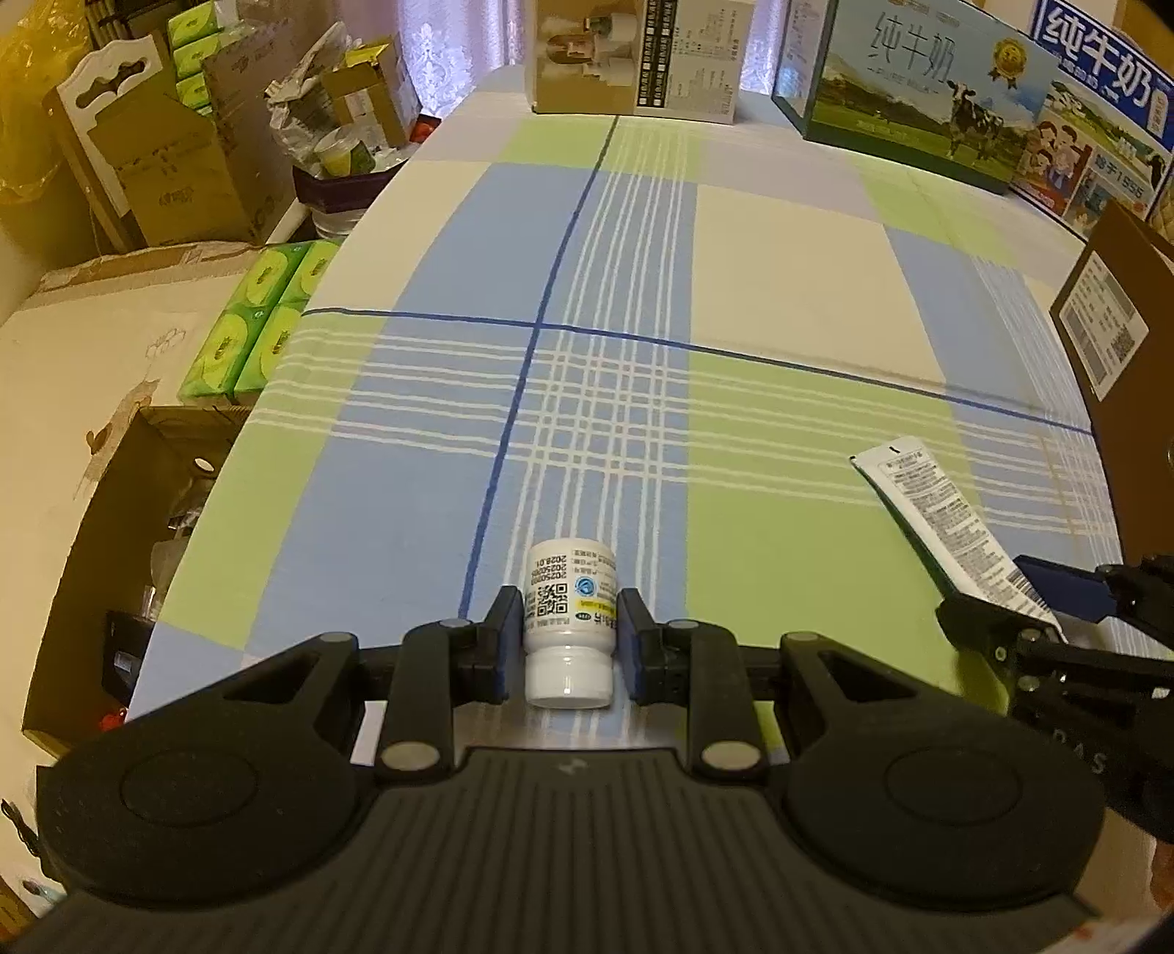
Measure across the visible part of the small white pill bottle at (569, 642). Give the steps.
True size: about 4.7 cm
Edge pixels: (568, 708), (571, 538)
Apparent size = sqrt((571 - 568)^2 + (708 - 538)^2) = 170 px
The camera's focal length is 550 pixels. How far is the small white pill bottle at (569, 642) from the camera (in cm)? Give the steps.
Depth = focal length * true size / apparent size = 550 * 4.7 / 170 = 15.2 cm
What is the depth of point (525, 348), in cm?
24.5
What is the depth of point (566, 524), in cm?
19.6
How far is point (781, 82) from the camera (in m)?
0.44
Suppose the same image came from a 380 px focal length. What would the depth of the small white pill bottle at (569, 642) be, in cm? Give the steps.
Depth = focal length * true size / apparent size = 380 * 4.7 / 170 = 10.5 cm
